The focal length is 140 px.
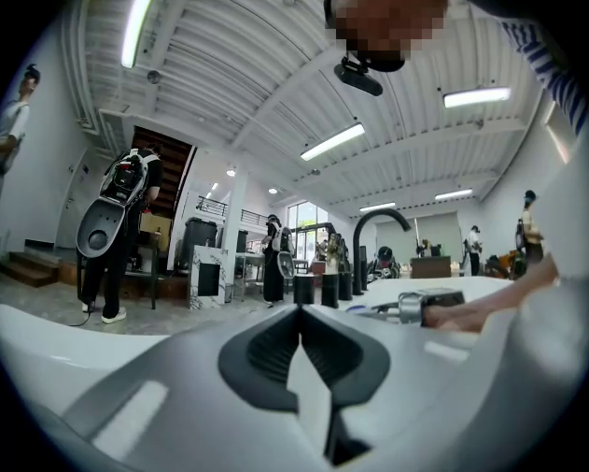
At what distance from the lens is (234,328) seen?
6.5 cm

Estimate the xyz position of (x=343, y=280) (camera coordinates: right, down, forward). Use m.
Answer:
(0.150, 0.140, 0.413)

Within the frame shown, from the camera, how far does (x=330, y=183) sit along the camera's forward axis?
3648 mm

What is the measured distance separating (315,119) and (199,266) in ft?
9.109

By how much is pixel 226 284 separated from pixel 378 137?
365.8 cm

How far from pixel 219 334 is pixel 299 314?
0.058m

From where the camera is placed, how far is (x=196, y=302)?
1.445 metres

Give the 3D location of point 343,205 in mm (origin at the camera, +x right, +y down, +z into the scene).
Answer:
(1661, -1060, 4616)

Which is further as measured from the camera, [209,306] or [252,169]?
[252,169]

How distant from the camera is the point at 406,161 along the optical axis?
245.3 cm

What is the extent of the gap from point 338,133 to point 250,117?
4.427ft

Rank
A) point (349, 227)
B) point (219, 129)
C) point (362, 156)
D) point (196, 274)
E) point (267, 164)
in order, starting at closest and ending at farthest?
point (196, 274) → point (219, 129) → point (362, 156) → point (267, 164) → point (349, 227)

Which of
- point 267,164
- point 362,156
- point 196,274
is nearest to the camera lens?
point 196,274

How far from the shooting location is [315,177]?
10.686 feet

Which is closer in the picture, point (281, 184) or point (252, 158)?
point (252, 158)

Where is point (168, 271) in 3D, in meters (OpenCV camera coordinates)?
(-1.918, 0.538, 1.697)

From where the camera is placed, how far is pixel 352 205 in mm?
4474

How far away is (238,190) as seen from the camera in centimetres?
241.3

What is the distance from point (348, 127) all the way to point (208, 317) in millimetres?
3108

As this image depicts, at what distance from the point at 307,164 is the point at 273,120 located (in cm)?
130.6

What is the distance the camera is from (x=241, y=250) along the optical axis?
2.660 m

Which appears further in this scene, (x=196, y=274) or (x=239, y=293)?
(x=239, y=293)

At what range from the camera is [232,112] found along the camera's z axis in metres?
1.733
